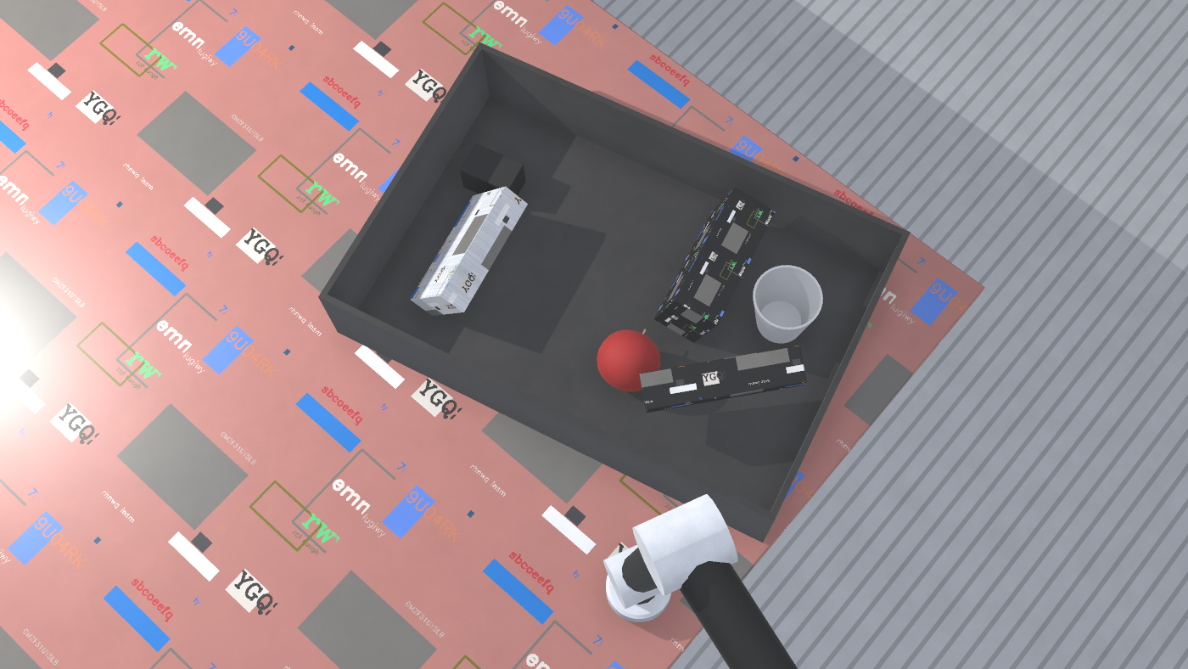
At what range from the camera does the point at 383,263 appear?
171.0 cm

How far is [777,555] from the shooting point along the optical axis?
7.268 feet

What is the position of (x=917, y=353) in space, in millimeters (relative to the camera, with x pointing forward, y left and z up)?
(1670, -411, -24)

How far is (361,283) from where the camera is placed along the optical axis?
5.479 ft

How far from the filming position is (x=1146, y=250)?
2405mm

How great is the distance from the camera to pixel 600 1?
102.80 inches

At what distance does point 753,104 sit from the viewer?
2.524 meters

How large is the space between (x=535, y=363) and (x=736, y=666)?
2.343 ft

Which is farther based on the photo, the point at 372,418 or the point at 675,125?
the point at 675,125

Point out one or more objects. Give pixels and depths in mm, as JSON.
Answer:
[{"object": "box", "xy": [714, 266], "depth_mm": 1601}]

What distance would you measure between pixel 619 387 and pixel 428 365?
0.236 m

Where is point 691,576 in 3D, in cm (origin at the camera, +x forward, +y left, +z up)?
(101.9, -7.5, -18.8)

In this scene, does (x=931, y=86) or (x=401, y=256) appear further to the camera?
(x=931, y=86)

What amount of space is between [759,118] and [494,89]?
862 millimetres

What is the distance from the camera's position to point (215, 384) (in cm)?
166.7

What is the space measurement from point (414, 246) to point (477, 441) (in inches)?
11.02

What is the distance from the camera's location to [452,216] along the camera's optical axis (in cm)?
174.3
